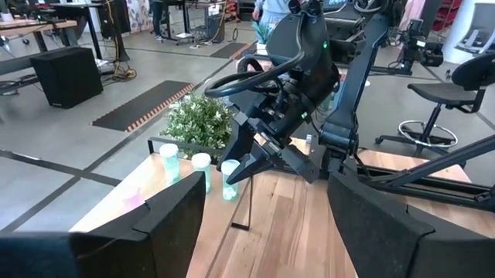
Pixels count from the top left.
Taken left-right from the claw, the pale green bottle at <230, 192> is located 1.6 in to the left.
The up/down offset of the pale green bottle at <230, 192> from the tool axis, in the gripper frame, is 5.9 in down.
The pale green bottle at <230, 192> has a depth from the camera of 15.1 in.
